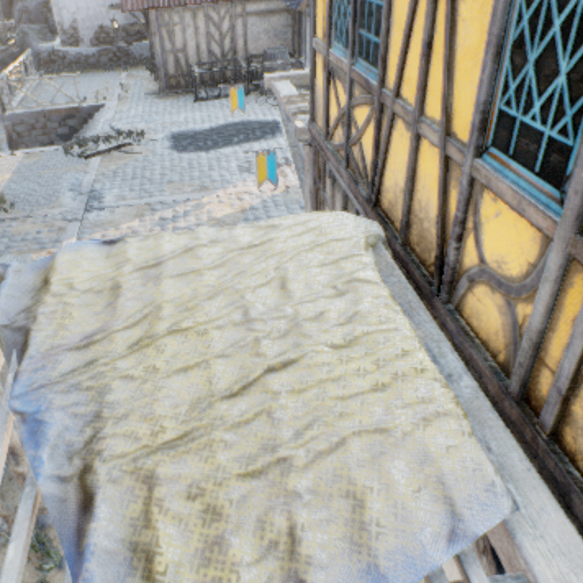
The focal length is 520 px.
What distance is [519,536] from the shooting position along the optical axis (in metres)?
2.23

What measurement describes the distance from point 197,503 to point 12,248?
9.81 meters

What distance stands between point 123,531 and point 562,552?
172 centimetres

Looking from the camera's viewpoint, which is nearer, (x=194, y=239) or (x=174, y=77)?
(x=194, y=239)

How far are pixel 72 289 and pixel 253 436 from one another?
183cm

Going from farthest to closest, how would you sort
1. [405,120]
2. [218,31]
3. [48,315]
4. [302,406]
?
[218,31] → [405,120] → [48,315] → [302,406]

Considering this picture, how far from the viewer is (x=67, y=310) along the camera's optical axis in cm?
331

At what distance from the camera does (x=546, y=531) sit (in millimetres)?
2250

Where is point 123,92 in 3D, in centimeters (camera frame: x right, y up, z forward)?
(-676, 796, 2017)

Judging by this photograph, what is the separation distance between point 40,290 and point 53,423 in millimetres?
1371

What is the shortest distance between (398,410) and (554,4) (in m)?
1.82

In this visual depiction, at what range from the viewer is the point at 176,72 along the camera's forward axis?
19.4 metres

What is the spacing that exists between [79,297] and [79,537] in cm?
176

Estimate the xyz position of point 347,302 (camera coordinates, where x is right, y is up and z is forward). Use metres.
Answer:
(0.33, -0.07, 3.35)

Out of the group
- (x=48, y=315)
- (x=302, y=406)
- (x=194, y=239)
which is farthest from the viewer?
(x=194, y=239)

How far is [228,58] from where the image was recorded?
64.2 feet

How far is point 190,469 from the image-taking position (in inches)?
92.2

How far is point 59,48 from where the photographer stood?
77.9ft

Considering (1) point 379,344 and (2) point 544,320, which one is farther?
(1) point 379,344

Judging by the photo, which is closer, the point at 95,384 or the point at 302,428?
the point at 302,428

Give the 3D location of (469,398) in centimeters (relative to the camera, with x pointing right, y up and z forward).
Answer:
(88, -55, 283)

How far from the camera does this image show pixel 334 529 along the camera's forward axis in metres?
2.14

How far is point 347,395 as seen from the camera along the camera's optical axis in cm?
271
